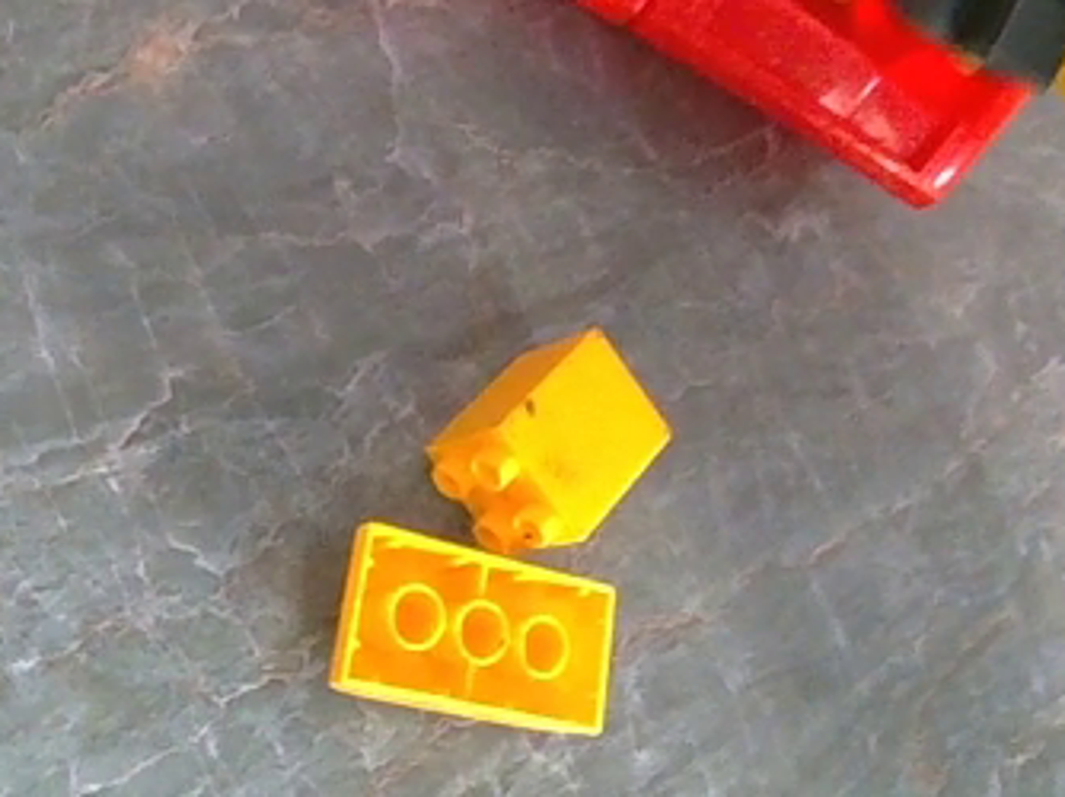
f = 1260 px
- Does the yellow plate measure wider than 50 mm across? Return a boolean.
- False
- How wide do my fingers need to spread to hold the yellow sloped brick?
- About 50 mm
